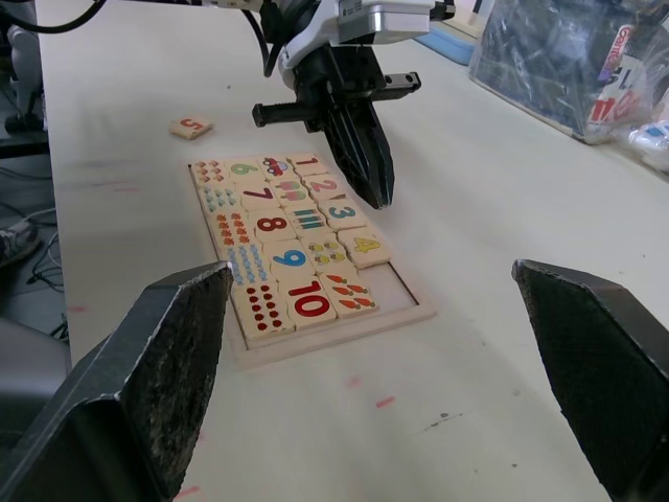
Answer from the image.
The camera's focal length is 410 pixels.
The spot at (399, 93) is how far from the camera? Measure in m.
0.297m, roughly.

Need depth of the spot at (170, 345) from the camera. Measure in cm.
Approximately 6.8cm.

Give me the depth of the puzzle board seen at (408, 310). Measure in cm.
Roughly 25.8cm.

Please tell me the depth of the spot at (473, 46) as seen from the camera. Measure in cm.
Depth: 66.5cm.

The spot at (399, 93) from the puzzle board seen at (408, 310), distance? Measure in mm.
158mm or so.

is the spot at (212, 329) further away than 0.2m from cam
no

